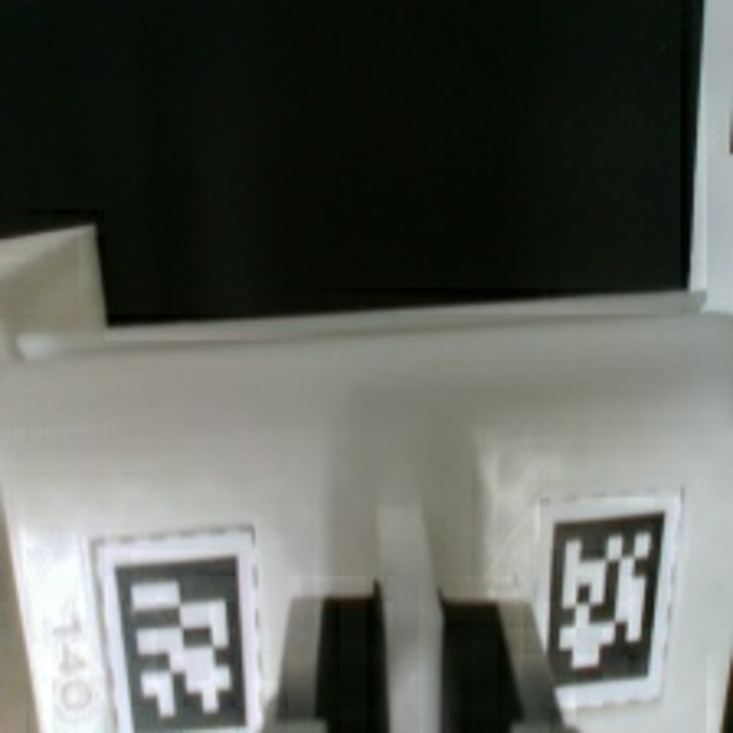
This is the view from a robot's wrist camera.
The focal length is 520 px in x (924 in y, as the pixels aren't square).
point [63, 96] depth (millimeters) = 130
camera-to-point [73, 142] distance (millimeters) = 132
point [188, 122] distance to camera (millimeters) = 135
